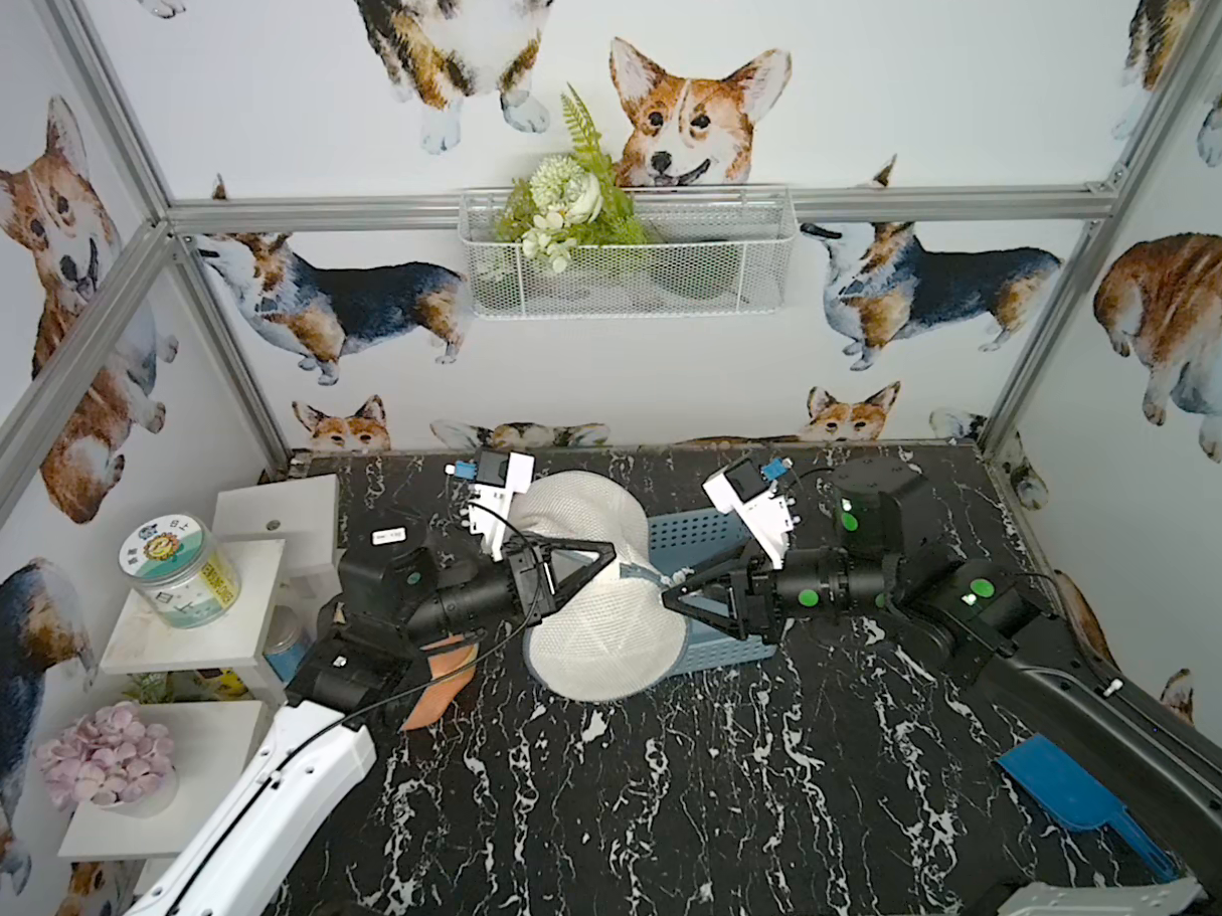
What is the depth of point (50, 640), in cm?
74.6
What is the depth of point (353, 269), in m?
1.01
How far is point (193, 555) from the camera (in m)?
0.71
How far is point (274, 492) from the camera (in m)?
0.99
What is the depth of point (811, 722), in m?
0.94
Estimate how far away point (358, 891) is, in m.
0.81
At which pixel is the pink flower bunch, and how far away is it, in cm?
(112, 755), 64.2 cm
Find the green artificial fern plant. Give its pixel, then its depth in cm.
(572, 201), 78.9 cm
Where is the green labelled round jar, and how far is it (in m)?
(182, 574), 0.706 m
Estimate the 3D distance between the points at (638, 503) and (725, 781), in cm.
36.5
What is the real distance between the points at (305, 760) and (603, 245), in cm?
61.8
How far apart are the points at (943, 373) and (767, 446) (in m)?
0.29
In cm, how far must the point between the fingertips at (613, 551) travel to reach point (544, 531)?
6.3
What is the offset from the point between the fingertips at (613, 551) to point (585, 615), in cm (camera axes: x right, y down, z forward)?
-2.4, 5.9, 1.4
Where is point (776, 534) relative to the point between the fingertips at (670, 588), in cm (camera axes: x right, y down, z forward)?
8.3, -5.0, -5.4
